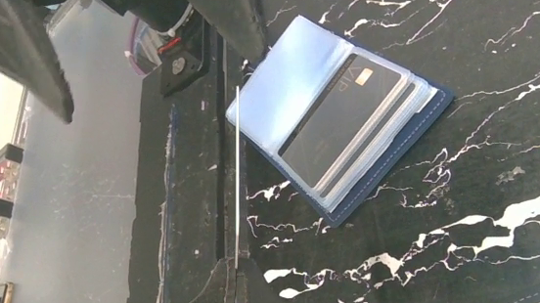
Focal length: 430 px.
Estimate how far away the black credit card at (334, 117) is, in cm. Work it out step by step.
Actual span ~ 8.4 cm
Opposite edges: (292, 169), (378, 65)
Span in the image = sqrt((378 - 292)**2 + (169 - 65)**2) = 135 px
Depth = focal length * actual span / span in the image = 430 * 8.4 / 135 = 26.8 cm
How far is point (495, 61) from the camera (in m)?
0.23
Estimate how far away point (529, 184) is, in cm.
20.4
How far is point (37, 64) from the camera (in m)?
0.14
